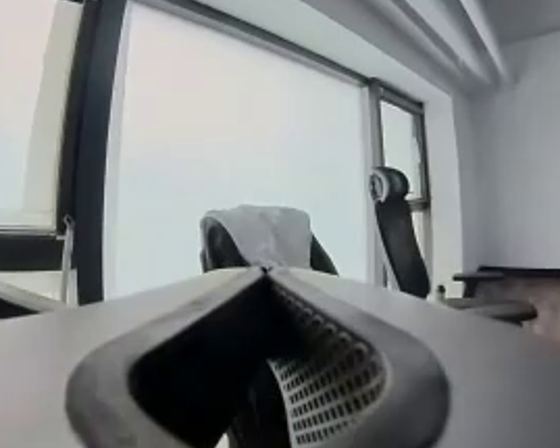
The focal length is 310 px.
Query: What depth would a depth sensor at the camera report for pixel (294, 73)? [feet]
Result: 4.8
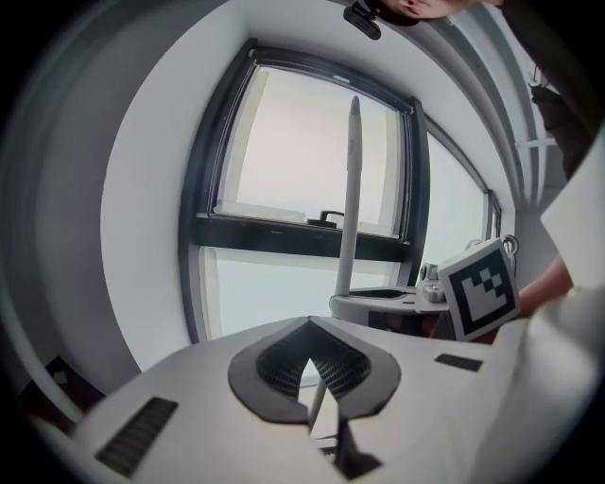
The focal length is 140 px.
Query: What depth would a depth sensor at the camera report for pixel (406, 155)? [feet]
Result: 1.8
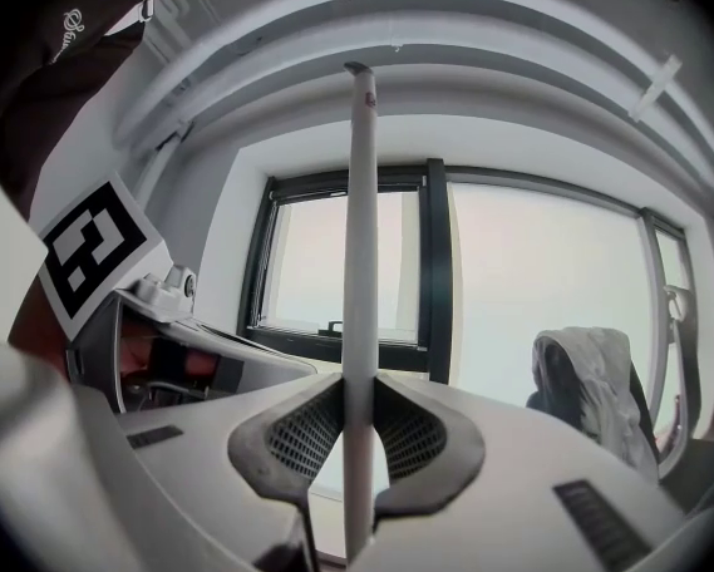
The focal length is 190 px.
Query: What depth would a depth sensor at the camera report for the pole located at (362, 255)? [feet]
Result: 0.3
